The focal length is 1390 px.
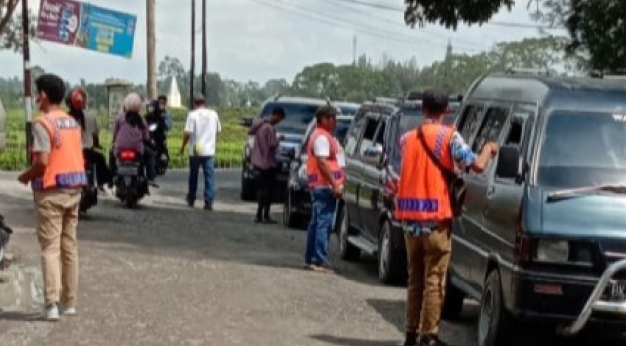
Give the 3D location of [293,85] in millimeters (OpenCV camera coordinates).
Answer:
(-793, -3620, 57402)

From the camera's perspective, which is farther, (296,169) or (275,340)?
(296,169)

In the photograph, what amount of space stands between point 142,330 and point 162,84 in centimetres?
6852

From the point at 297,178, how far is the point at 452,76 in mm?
34820

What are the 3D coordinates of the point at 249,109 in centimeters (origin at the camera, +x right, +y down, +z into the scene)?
(-337, -339, 7417)

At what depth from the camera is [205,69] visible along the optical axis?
54267 millimetres

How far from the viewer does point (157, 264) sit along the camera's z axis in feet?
49.2

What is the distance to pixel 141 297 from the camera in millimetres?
12495

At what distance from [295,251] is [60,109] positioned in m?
6.62

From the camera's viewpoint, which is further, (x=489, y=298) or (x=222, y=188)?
(x=222, y=188)

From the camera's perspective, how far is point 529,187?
32.3 ft

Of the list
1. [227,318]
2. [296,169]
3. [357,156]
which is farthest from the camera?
[296,169]

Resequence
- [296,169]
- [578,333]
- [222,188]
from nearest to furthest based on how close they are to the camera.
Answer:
1. [578,333]
2. [296,169]
3. [222,188]

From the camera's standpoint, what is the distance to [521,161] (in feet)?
33.5

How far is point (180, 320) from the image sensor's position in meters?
11.3

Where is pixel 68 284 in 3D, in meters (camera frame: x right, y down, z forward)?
(-1.98, 0.90, 11.22)

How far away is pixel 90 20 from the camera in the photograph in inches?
1412

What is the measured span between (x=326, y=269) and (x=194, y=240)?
3.14 m

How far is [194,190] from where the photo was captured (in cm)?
2321

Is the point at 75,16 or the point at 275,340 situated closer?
the point at 275,340

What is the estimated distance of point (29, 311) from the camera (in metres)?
11.6

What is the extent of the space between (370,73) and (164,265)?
49.5 meters

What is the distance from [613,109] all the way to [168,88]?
6791 cm
